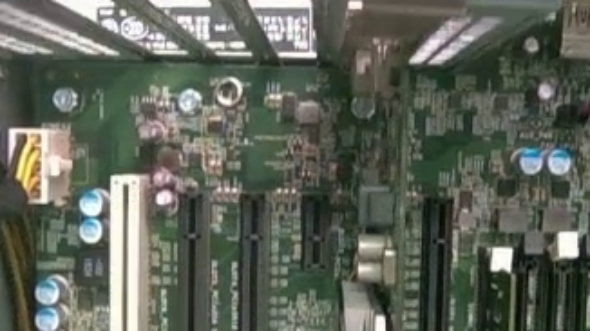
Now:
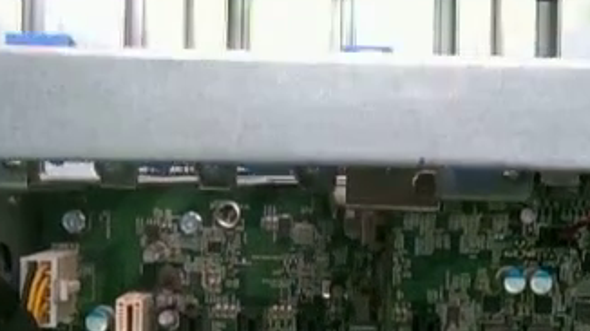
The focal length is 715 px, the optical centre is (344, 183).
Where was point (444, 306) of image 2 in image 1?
[456, 190]
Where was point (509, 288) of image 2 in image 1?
[525, 169]
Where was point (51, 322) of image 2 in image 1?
[42, 198]
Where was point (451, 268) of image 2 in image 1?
[464, 150]
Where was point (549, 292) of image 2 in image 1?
[567, 174]
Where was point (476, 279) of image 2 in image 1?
[490, 162]
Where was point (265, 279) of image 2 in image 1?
[268, 161]
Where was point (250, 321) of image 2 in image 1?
[253, 201]
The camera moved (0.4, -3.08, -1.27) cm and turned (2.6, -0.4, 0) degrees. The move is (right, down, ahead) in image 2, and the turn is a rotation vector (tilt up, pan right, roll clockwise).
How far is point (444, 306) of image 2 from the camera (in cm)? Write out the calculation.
Same point in image 1: (456, 190)
Lens distortion: small
With the camera's turn undone = (456, 190) rotated by (-2.6, 0.4, 0) degrees = (461, 223)
Parallax in y = 223 - 306 = -83 px
Pixels from centre = 223 - 183 = 40 px
Depth = (focal length * move down - pixels from centre * move ahead) / parallax = (715 * (-3.08) - 40 * (-1.27)) / (-83) = (-2202.2 - (-50.8)) / (-83) = -2151.4 / (-83) = 25.9 cm
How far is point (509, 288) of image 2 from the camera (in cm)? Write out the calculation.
Same point in image 1: (525, 169)
Lens distortion: small
With the camera's turn undone = (525, 169) rotated by (-2.6, 0.4, 0) degrees = (530, 201)
Parallax in y = 201 - 288 = -87 px
Pixels from centre = 201 - 183 = 18 px
Depth = (focal length * move down - pixels from centre * move ahead) / parallax = (715 * (-3.08) - 18 * (-1.27)) / (-87) = (-2202.2 - (-22.86)) / (-87) = -2179.34 / (-87) = 25.0 cm
